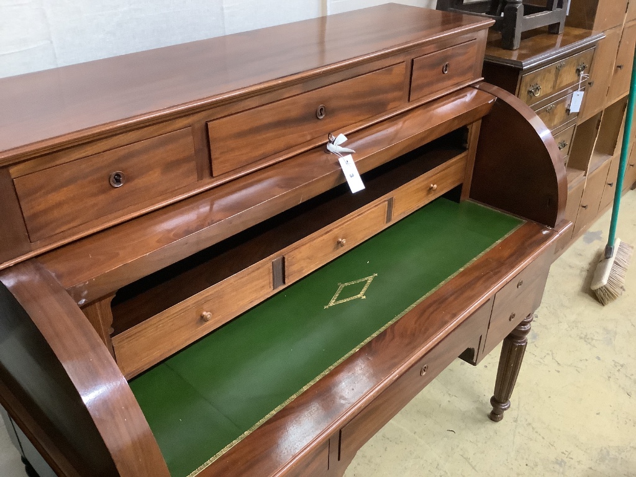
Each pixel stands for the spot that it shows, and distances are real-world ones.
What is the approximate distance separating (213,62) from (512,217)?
39.2 inches

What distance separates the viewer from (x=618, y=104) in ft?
9.02

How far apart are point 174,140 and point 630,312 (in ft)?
7.87

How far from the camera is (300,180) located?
42.8 inches

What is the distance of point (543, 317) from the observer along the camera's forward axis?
8.16 ft

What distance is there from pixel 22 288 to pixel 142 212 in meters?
0.22

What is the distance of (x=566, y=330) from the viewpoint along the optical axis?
241 cm

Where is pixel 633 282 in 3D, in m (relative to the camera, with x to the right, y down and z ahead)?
(1.59, 0.22, 2.74)

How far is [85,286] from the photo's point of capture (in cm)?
80

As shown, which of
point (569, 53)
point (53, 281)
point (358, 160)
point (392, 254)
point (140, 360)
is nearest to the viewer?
point (53, 281)

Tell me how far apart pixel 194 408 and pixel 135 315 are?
0.67 ft

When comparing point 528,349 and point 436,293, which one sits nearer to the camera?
point 436,293

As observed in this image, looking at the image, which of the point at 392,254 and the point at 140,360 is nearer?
the point at 140,360

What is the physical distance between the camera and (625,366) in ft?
7.32

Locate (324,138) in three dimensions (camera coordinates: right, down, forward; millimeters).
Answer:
(14, -216, 1172)

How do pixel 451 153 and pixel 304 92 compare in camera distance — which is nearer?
pixel 304 92

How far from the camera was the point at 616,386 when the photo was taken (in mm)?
2141

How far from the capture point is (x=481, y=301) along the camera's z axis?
49.8 inches

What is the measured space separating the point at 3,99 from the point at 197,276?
1.54 ft

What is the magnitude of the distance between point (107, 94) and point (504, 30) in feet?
4.67

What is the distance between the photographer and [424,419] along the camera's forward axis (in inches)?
78.7

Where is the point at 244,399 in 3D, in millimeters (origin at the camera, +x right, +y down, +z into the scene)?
(-138, 301, 1022)

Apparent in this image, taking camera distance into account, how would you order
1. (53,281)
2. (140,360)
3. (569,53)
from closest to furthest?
(53,281), (140,360), (569,53)
